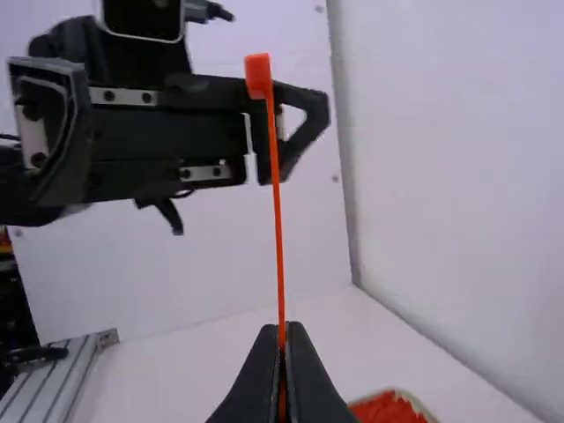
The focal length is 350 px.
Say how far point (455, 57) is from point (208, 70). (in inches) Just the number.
20.1
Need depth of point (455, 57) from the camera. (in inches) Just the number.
21.3
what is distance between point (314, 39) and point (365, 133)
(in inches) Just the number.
10.4
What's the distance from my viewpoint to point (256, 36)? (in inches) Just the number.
31.6
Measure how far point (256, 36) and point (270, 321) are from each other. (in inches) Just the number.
26.4
